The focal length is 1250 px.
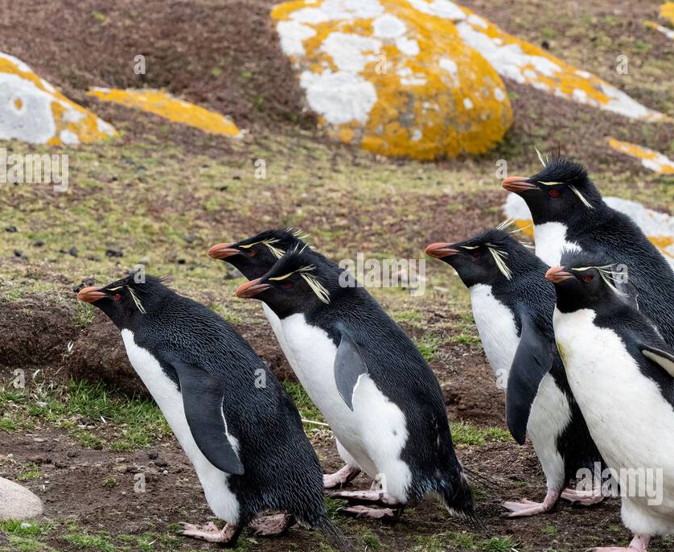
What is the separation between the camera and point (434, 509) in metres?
6.55

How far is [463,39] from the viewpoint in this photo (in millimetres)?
14871

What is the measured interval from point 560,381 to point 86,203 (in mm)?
5683

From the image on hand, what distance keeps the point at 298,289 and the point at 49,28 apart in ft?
27.5

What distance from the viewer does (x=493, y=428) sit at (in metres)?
7.66

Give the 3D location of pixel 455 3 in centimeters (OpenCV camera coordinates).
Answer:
(158, -363, 1671)

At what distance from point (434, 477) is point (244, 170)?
21.6 ft

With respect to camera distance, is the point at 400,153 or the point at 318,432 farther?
the point at 400,153

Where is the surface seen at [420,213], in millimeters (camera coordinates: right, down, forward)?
(768, -574, 11509)

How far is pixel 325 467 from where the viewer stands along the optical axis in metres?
7.23

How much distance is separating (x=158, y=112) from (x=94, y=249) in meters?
3.19

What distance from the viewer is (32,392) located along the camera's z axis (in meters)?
7.64

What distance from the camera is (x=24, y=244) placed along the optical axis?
32.7 feet

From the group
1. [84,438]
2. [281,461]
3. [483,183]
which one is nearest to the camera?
[281,461]

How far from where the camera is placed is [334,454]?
740 centimetres

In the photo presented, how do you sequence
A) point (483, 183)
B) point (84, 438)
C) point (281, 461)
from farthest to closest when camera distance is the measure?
point (483, 183) > point (84, 438) > point (281, 461)

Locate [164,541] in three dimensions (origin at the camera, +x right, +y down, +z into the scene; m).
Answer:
(-0.80, 1.24, 5.80)

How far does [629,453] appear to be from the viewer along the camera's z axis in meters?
5.81

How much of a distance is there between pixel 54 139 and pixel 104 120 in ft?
2.71

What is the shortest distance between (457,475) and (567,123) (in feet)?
28.0

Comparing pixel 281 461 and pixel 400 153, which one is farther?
pixel 400 153

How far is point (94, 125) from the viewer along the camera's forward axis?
1214 centimetres

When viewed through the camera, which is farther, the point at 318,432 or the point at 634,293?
the point at 318,432
